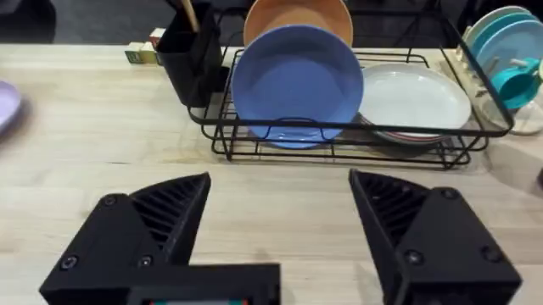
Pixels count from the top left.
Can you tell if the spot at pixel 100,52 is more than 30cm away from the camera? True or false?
True.
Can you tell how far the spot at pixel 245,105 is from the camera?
43.6cm.
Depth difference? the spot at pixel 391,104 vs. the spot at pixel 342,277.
14.3cm.
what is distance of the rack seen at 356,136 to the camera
48.6cm.
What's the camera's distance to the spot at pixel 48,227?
38.9cm.
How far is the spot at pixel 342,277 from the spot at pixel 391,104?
28.1cm.
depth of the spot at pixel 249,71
41.5cm.
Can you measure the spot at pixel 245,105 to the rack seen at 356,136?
18.1cm.
